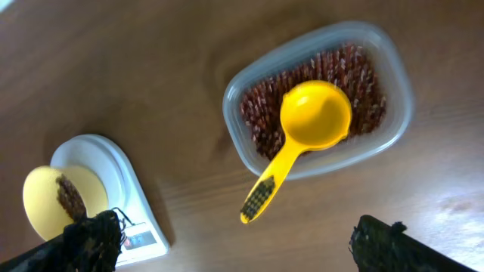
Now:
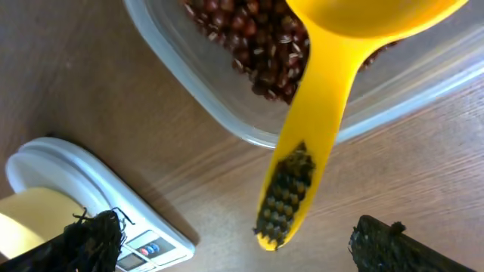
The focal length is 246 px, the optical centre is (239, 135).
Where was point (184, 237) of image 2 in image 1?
[164, 237]
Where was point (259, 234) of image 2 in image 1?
[242, 213]
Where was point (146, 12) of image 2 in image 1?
[229, 108]
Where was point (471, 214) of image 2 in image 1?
[344, 253]
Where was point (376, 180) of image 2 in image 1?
[301, 220]
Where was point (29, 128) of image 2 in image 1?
[85, 125]
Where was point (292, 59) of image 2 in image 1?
[276, 143]
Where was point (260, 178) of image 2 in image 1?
[237, 204]
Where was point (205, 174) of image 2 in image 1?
[202, 192]
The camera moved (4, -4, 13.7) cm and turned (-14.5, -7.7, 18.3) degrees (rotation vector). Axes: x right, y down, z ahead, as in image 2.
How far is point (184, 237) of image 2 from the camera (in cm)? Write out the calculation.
Match in image 1: (164, 237)
Lens distortion: small
Corrected for the turn = (164, 237) rotated by (14.5, 7.7, -18.3) degrees = (225, 180)
Disparity in y = 180 - 237 = -57 px
Pixels from centre = 180 - 135 = 45 px
Depth = (focal length * move down - pixels from centre * move ahead) / disparity = (246 * (-4) - 45 * 13.7) / (-57) = (-984 - 616.5) / (-57) = -1600.5 / (-57) = 28.1 cm
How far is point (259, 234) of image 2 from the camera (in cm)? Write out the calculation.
Match in image 1: (242, 213)
Lens distortion: small
Corrected for the turn = (242, 213) rotated by (14.5, 7.7, -18.3) degrees = (288, 140)
Disparity in y = 140 - 234 = -94 px
Pixels from centre = 140 - 135 = 5 px
Depth = (focal length * move down - pixels from centre * move ahead) / disparity = (246 * (-4) - 5 * 13.7) / (-94) = (-984 - 68.5) / (-94) = -1052.5 / (-94) = 11.2 cm
